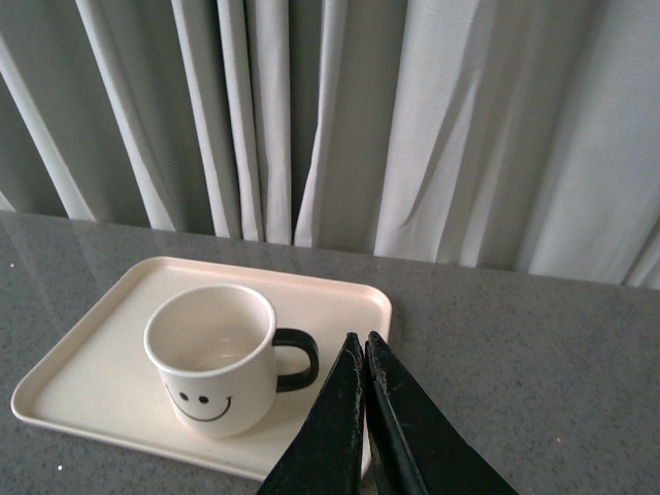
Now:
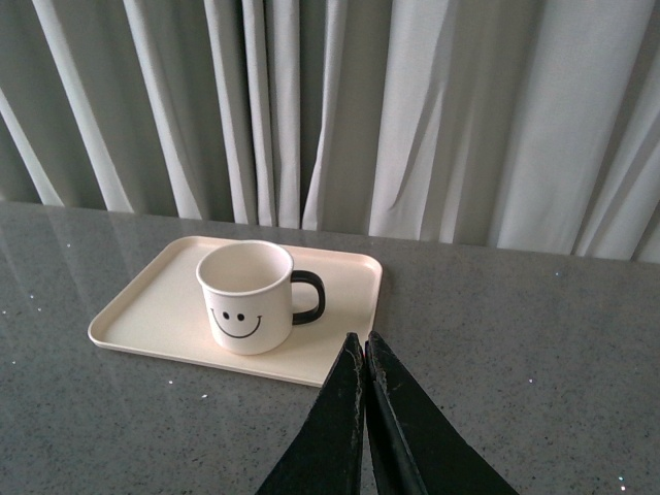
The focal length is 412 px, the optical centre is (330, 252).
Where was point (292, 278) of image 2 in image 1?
[274, 342]
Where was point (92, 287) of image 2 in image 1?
[31, 326]
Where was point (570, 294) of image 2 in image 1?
[627, 341]
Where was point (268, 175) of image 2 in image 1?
[252, 183]
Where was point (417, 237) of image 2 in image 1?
[433, 259]
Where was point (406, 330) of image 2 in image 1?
hidden
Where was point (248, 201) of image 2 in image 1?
[229, 211]
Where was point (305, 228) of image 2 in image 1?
[298, 244]
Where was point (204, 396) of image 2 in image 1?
out of view
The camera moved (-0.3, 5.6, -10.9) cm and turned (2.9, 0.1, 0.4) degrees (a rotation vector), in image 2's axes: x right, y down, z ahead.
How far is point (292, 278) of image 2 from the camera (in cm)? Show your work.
Match in image 1: (274, 342)
Lens distortion: small
With the camera's turn undone = (274, 342) rotated by (-2.9, -0.1, -0.4) degrees = (273, 365)
Disparity in y = 365 - 278 = 87 px
Pixels from centre = 365 - 252 = 113 px
Depth = (focal length * move down - pixels from centre * move ahead) / disparity = (412 * 5.6 - 113 * (-10.9)) / 87 = (2307.2 - (-1231.7)) / 87 = 3538.9 / 87 = 40.7 cm
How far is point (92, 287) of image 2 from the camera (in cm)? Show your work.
Match in image 1: (31, 326)
Lens distortion: small
With the camera's turn undone = (31, 326) rotated by (-2.9, -0.1, -0.4) degrees = (27, 350)
Disparity in x = 27 - 92 = -65 px
Pixels from centre = 27 - 330 = -303 px
Depth = (focal length * move right - pixels from centre * move ahead) / disparity = (412 * (-0.3) - (-303) * (-10.9)) / (-65) = (-123.6 - 3302.7) / (-65) = -3426.3 / (-65) = 52.7 cm
